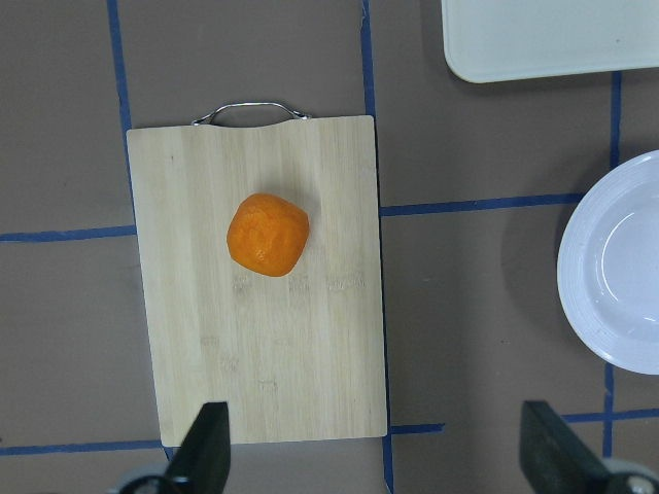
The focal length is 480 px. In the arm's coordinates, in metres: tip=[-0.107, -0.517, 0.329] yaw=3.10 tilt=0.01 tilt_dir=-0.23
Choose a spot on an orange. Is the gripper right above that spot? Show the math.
Orange: at (268, 234)
Spot straight below the gripper: (350, 270)
Error right in the picture ~ -0.071 m
Error up in the picture ~ 0.043 m
Picture right, in the arm's axes = (cos(yaw), sin(yaw)) = (cos(3.10), sin(3.10)) = (-0.999, 0.042)
Picture up, in the arm's axes = (-sin(yaw), cos(yaw)) = (-0.042, -0.999)
Move = error right * picture right + error up * picture up = -0.071 * (-0.999, 0.042) + 0.043 * (-0.042, -0.999) = (0.069, -0.046) m
New position = tip + move = (-0.107, -0.517) + (0.069, -0.046) = (-0.038, -0.563) m
Length of the move = sqrt(0.069**2 + (-0.046)**2) = 0.083 m
Lined up (within 0.02 m)? 0.083 >= 0.02, so no
